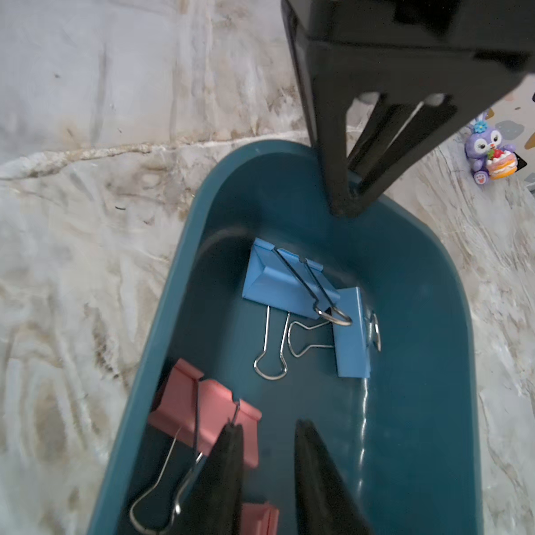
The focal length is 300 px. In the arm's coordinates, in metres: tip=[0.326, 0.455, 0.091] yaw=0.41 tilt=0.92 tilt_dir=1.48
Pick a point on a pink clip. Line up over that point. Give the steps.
Pink clip: at (174, 417)
Going straight down, the gripper lands at: (216, 417)
Offset right in the image ≈ -0.019 m
Offset up in the image ≈ 0.002 m
Image right, in the arm's axes = (cos(yaw), sin(yaw)) = (cos(0.41), sin(0.41)) = (0.917, 0.399)
Image up, in the arm's axes = (-sin(yaw), cos(yaw)) = (-0.399, 0.917)
Move = offset right × image right + offset up × image up = -0.019 × (0.917, 0.399) + 0.002 × (-0.399, 0.917) = (-0.018, -0.006) m
Goal = tip + move = (0.326, 0.455) + (-0.018, -0.006) = (0.308, 0.449) m
Distance to move = √((-0.018)² + (-0.006)²) = 0.019 m
Already lined up (within 0.02 m)? 0.019 < 0.02, so yes
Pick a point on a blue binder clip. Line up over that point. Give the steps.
Blue binder clip: at (286, 283)
Going straight down, the gripper lands at: (216, 417)
Offset right in the image ≈ 0.031 m
Offset up in the image ≈ 0.059 m
Image right, in the arm's axes = (cos(yaw), sin(yaw)) = (cos(0.41), sin(0.41)) = (0.917, 0.399)
Image up, in the arm's axes = (-sin(yaw), cos(yaw)) = (-0.399, 0.917)
Move = offset right × image right + offset up × image up = 0.031 × (0.917, 0.399) + 0.059 × (-0.399, 0.917) = (0.005, 0.066) m
Goal = tip + move = (0.326, 0.455) + (0.005, 0.066) = (0.331, 0.521) m
Distance to move = √(0.005² + 0.066²) = 0.066 m
Already lined up (within 0.02 m)? 0.066 ≥ 0.02, so no
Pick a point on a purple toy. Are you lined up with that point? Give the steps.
Purple toy: at (486, 140)
Going straight down, the gripper lands at: (216, 417)
Offset right in the image ≈ 0.305 m
Offset up in the image ≈ 0.257 m
Image right, in the arm's axes = (cos(yaw), sin(yaw)) = (cos(0.41), sin(0.41)) = (0.917, 0.399)
Image up, in the arm's axes = (-sin(yaw), cos(yaw)) = (-0.399, 0.917)
Move = offset right × image right + offset up × image up = 0.305 × (0.917, 0.399) + 0.257 × (-0.399, 0.917) = (0.177, 0.357) m
Goal = tip + move = (0.326, 0.455) + (0.177, 0.357) = (0.503, 0.812) m
Distance to move = √(0.177² + 0.357²) = 0.398 m
Lined up (within 0.02 m)? 0.398 ≥ 0.02, so no
